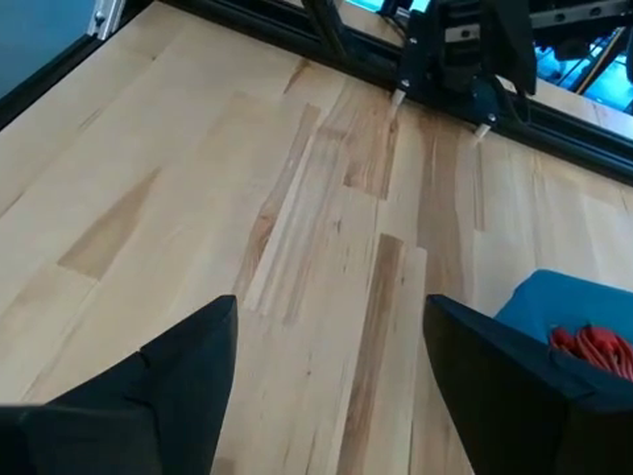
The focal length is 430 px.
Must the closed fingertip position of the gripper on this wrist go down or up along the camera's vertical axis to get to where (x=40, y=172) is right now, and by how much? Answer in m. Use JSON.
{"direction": "up", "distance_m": 0.068}

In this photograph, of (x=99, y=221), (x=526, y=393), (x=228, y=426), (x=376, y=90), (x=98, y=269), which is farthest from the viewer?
(x=376, y=90)

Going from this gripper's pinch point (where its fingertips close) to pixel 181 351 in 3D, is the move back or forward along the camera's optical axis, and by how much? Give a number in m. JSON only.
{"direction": "back", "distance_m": 0.037}

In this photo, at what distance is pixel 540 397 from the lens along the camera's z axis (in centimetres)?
6.5

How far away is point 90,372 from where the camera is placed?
0.241 metres

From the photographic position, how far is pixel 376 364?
0.978 feet

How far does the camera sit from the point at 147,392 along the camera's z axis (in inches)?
2.34

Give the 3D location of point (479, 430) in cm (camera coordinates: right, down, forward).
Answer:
(3.1, 3.7, 8.2)

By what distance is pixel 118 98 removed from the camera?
0.376 m

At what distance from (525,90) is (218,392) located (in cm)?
27.5

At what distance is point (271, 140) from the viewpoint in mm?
401

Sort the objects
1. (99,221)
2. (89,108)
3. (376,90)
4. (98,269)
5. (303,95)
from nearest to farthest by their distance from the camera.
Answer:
(98,269)
(99,221)
(89,108)
(303,95)
(376,90)

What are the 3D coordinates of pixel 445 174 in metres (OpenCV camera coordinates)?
(0.131, -0.064, 0.445)

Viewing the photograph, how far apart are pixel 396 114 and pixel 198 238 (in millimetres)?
282

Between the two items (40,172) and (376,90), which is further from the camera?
(376,90)

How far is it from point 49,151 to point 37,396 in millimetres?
190

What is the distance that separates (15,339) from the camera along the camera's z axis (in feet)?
0.783

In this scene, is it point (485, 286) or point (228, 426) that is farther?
point (485, 286)

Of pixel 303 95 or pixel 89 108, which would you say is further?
pixel 303 95

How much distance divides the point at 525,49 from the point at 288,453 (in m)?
0.292

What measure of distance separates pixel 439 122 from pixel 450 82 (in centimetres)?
4.6

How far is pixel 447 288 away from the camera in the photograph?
0.358 meters

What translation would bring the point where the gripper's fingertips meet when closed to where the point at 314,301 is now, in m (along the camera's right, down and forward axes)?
(-0.007, 0.028, 0.204)

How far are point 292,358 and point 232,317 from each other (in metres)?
0.197

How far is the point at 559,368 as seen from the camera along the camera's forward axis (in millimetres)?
69

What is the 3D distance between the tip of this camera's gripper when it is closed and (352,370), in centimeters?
19.6

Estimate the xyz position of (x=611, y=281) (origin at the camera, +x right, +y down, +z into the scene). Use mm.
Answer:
(284, 43, 422)
